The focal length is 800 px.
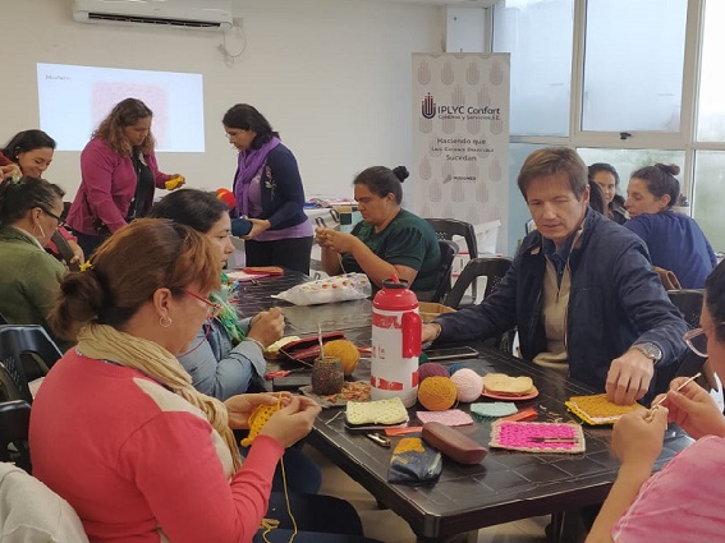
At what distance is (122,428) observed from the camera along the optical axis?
47.7 inches

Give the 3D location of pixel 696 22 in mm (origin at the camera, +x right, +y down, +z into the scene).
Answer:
(2281, -1707, 5341)

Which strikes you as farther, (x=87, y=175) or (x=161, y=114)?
(x=161, y=114)

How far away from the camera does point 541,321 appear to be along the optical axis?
7.57 feet

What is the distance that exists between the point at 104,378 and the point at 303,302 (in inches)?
65.1

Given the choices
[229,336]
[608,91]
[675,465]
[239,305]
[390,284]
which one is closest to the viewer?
[675,465]

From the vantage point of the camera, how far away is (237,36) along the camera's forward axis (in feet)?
22.8

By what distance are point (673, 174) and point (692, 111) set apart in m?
1.95

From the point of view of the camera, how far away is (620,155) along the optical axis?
635cm

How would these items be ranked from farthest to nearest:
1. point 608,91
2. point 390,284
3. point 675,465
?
point 608,91, point 390,284, point 675,465

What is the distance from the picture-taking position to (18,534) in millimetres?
1133

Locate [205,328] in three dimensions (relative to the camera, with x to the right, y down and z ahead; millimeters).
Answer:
(-379, 139, 1973)

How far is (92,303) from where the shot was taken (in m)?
1.35

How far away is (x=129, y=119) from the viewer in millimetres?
4331

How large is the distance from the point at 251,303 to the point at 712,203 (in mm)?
3877

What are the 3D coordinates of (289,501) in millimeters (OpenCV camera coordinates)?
(-161, 511, 1797)

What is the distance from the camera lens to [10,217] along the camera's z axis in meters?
2.70

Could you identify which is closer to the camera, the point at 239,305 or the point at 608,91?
the point at 239,305

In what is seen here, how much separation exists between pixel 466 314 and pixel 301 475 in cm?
65

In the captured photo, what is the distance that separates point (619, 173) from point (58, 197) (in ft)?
15.6

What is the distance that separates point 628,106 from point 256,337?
192 inches

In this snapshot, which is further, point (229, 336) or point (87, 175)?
point (87, 175)

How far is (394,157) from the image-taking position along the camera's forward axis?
306 inches
